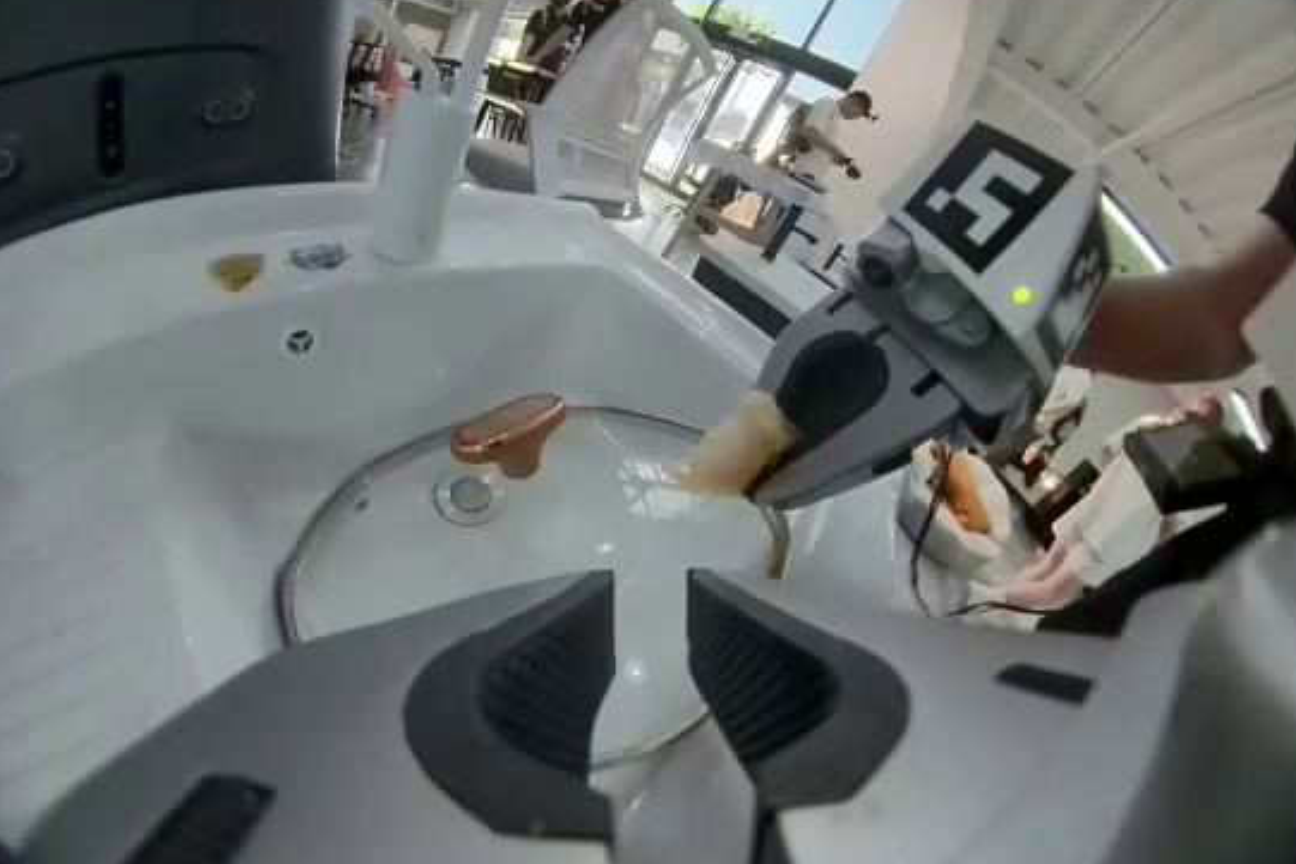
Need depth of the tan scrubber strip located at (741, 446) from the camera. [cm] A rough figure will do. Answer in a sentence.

Looking through the camera, the tan scrubber strip located at (741, 446) is about 15 cm away.

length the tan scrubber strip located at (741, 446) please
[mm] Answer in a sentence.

From one end to the other, the tan scrubber strip located at (741, 446) is roughly 51 mm.

